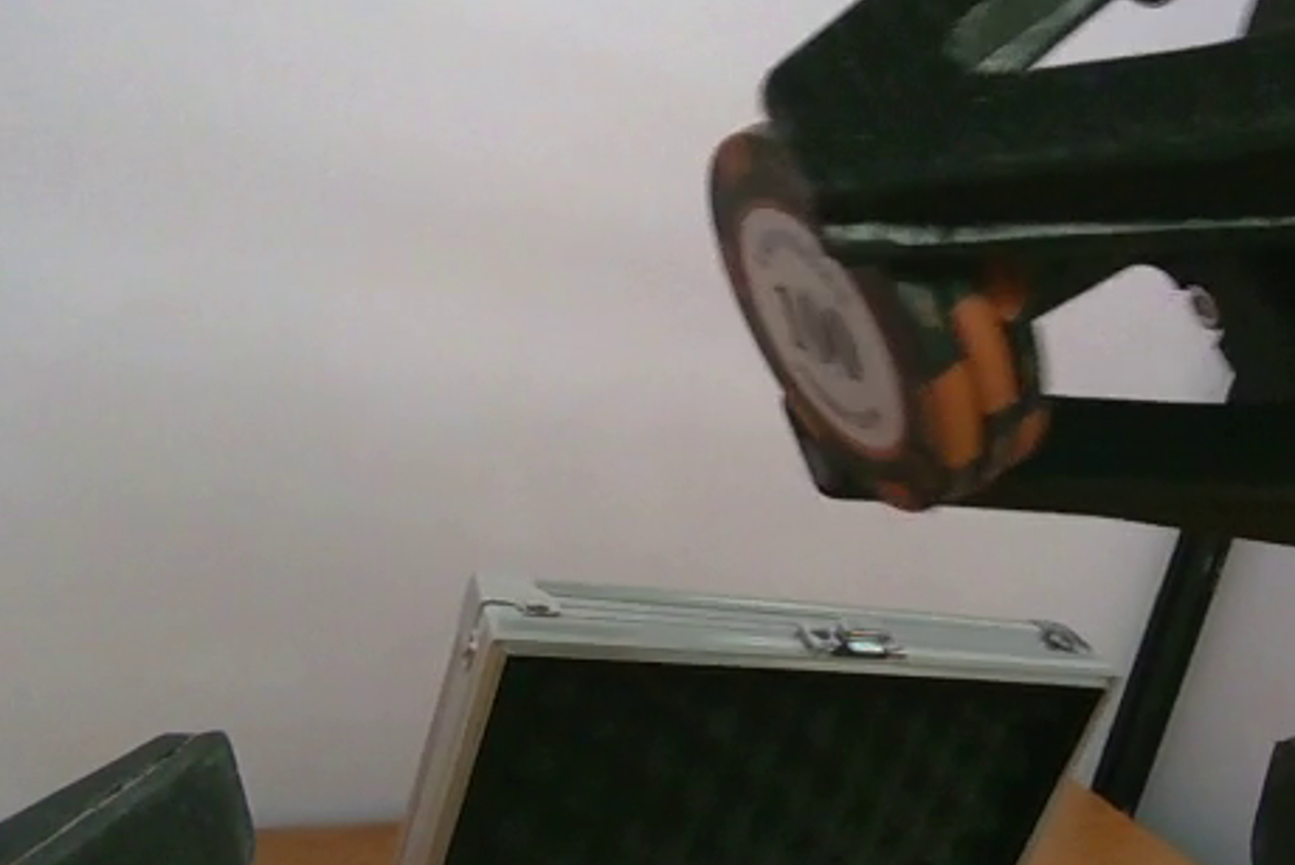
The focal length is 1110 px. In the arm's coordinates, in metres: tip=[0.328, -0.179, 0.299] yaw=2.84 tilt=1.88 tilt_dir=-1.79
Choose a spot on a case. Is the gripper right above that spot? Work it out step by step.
Case: at (716, 841)
Where the gripper would land: (749, 808)
Error right in the picture: about 0.022 m, ignoring height (the point only appears left of the landing spot because of the viewpoint)
Error up in the picture: about 0.219 m, ignoring height (the point only appears below the landing spot because of the viewpoint)
Picture right, in the arm's axes = (cos(yaw), sin(yaw)) = (cos(2.84), sin(2.84)) = (-0.955, 0.297)
Picture up, in the arm's axes = (-sin(yaw), cos(yaw)) = (-0.297, -0.955)
Move = error right * picture right + error up * picture up = 0.022 * (-0.955, 0.297) + 0.219 * (-0.297, -0.955) = (-0.086, -0.203) m
Target = tip + move = (0.328, -0.179) + (-0.086, -0.203) = (0.242, -0.382) m
Distance to move = sqrt((-0.086)^2 + (-0.203)^2) = 0.220 m
Lined up (within 0.02 m)? 0.220 >= 0.02, so no
